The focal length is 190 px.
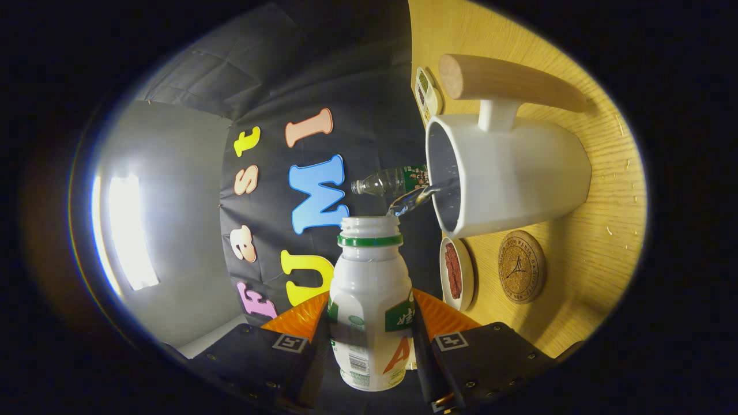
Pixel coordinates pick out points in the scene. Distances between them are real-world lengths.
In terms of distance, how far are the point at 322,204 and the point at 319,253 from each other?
0.815 ft

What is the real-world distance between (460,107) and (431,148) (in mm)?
197

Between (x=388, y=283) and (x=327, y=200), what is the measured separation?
753 millimetres

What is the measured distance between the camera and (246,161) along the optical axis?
3.065ft

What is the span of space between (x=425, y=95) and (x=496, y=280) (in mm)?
505

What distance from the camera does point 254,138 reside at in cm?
91.9

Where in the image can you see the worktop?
(599, 231)

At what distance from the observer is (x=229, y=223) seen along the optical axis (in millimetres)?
955

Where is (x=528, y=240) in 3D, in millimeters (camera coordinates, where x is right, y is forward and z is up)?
(133, 122, -26)

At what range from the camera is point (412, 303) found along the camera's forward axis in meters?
0.107

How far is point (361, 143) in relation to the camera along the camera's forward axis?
0.788 m

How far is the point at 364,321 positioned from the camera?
0.090 m

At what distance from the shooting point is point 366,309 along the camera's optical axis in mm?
92

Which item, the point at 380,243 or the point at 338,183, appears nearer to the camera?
the point at 380,243

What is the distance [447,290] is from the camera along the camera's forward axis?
14.40 inches

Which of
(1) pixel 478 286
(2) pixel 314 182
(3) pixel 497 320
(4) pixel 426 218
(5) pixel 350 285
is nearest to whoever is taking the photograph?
(5) pixel 350 285

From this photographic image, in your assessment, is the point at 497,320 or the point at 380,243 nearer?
the point at 380,243

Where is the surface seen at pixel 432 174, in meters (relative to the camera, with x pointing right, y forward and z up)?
(0.045, 0.142, 0.036)
